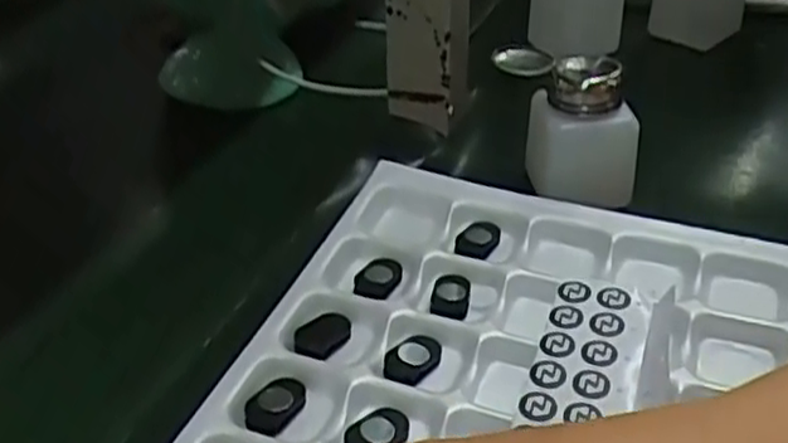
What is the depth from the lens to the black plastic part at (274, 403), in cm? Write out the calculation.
Opposite edges: (297, 380), (251, 430)
True size across the line of sight ≈ 2.8 cm
Apparent size = √((297 − 251)² + (430 − 380)²) = 68 px
Focal length ≈ 830 px
Depth = focal length × true size ÷ apparent size = 830 × 2.8 ÷ 68 = 34.2 cm
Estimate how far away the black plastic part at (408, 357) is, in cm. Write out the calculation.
Opposite edges: (384, 361), (440, 360)
True size across the line of sight ≈ 2.5 cm
Apparent size = √((440 − 384)² + (361 − 360)²) = 56 px
Depth = focal length × true size ÷ apparent size = 830 × 2.5 ÷ 56 = 37.1 cm
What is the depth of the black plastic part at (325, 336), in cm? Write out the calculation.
Opposite edges: (295, 352), (349, 321)
True size across the line of sight ≈ 2.8 cm
Apparent size = √((349 − 295)² + (352 − 321)²) = 62 px
Depth = focal length × true size ÷ apparent size = 830 × 2.8 ÷ 62 = 37.5 cm
